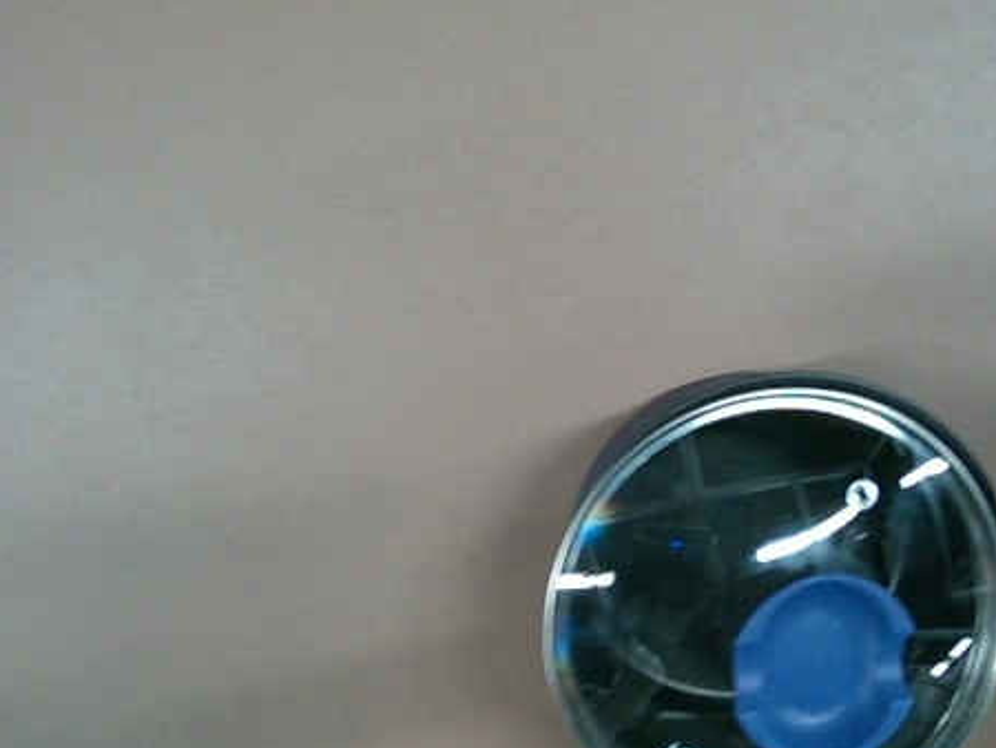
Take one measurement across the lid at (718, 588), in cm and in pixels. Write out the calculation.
Real span ~ 16.3 cm
Opposite edges: (567, 532), (989, 690)
Span in pixels = sqrt((989 - 567)**2 + (690 - 532)**2) = 451 px
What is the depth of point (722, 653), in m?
0.30
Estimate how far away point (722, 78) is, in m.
0.35
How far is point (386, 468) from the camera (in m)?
0.38
